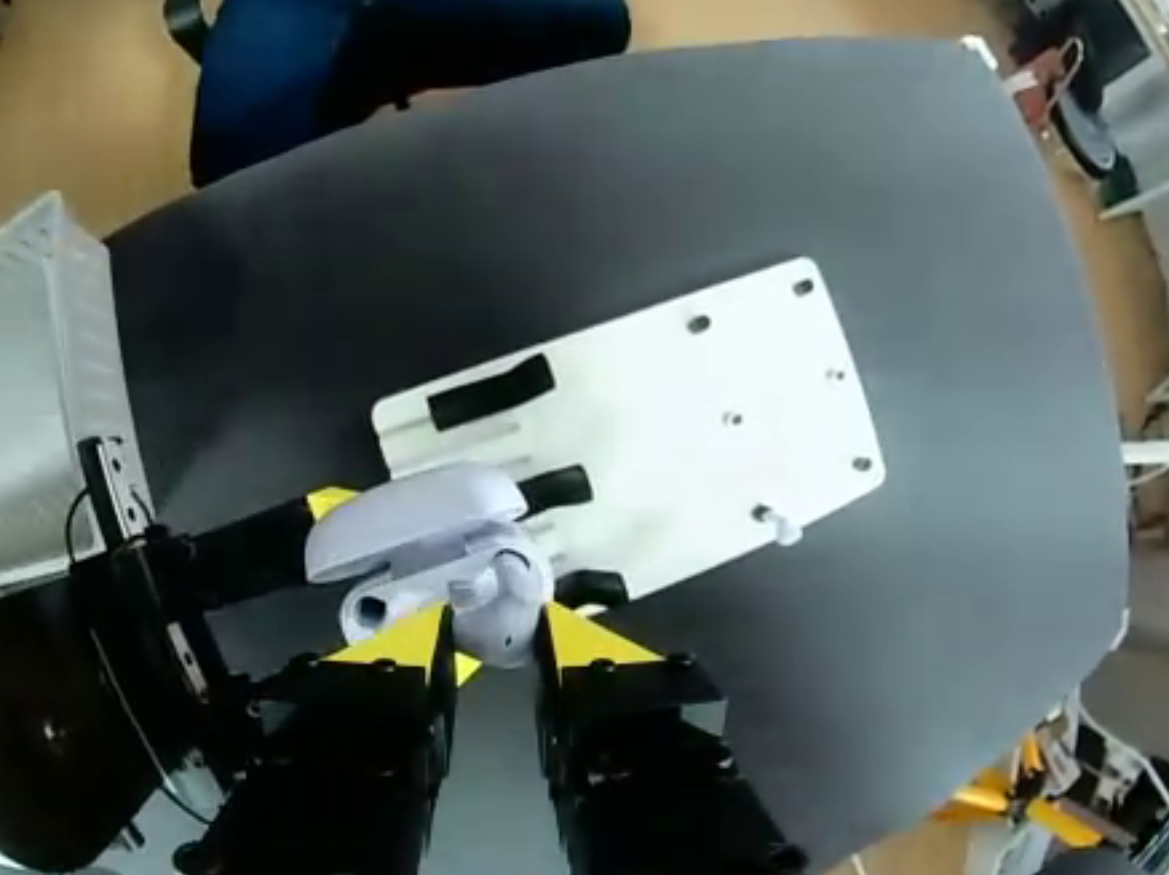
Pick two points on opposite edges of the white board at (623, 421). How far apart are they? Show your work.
Actual size ≈ 15.8 cm
Edges: (591, 330), (680, 579)
Size in the image = sqrt((680 - 591)^2 + (579 - 330)^2) = 264 px
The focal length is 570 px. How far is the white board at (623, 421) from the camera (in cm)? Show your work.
Depth = focal length * actual size / size in the image = 570 * 15.8 / 264 = 34.1 cm
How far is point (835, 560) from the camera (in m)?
0.322
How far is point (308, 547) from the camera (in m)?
0.112
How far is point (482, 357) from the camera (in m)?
0.332
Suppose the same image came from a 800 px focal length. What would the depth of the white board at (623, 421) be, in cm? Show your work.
Depth = focal length * actual size / size in the image = 800 * 15.8 / 264 = 47.9 cm
